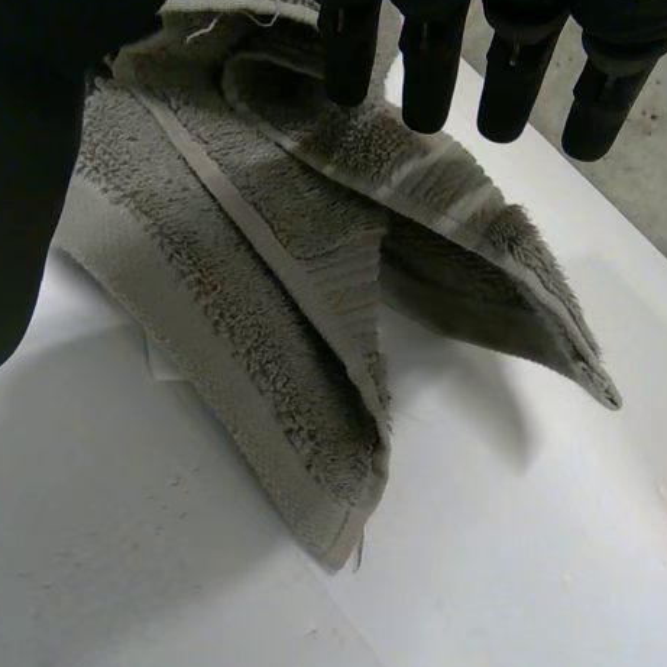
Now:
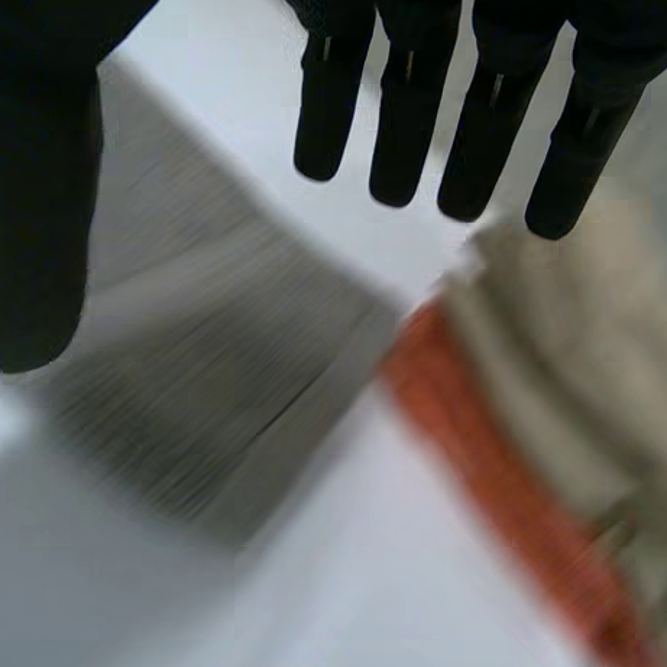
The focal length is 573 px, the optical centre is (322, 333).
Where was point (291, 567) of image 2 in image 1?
out of view
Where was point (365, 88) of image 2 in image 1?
[567, 165]
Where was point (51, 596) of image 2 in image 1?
out of view
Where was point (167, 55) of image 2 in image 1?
hidden
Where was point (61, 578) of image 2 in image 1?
out of view
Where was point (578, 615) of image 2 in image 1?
out of view
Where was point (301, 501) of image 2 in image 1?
out of view
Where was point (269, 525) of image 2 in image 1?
out of view
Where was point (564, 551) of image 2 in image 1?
out of view
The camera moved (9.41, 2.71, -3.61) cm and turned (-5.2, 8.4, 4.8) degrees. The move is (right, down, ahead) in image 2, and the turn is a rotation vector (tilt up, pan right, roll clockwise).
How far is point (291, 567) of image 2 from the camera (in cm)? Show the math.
In image 1: out of view, so can't triangulate
Estimated depth ≈ 21.1 cm
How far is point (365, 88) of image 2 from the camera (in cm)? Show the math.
In image 1: (567, 165)
Lens distortion: small
Corrected for the turn = (567, 165) rotated by (5.2, -8.4, -4.8) degrees = (463, 100)
Disparity in x = 463 - 365 = 98 px
Pixels from centre = 463 - 322 = 141 px
Depth = (focal length · move right - pixels from centre · move ahead) / disparity = (573 · 9.41 - 141 · (-3.61)) / 98 = (5391.93 - (-509.01)) / 98 = 5900.94 / 98 = 60.2 cm
